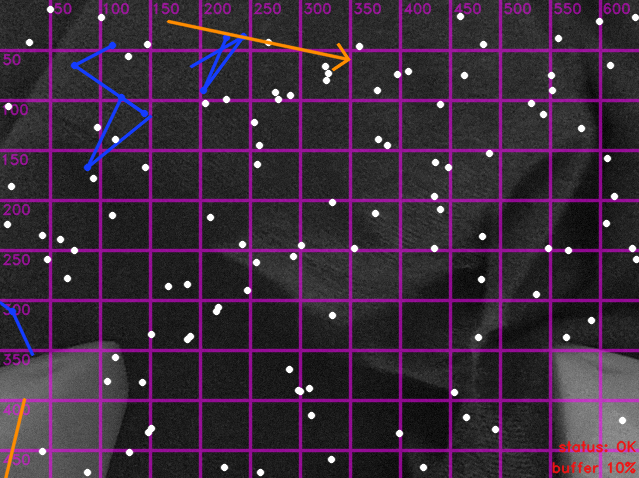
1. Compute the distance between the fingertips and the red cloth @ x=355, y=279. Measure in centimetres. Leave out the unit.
1.8
